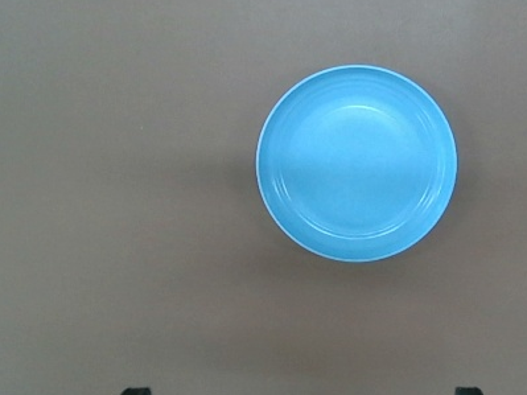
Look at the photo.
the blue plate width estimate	0.194 metres
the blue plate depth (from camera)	0.519 metres
